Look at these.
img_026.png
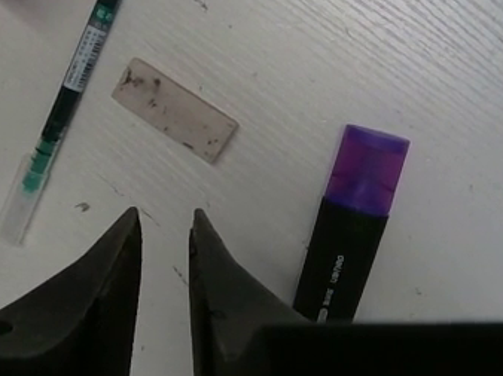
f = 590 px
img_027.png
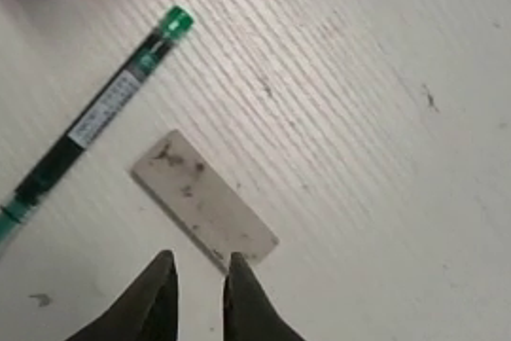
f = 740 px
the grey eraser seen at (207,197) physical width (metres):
0.022
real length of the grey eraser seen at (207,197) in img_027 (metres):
0.054
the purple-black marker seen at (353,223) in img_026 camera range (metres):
0.236
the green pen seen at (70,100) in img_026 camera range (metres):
0.268
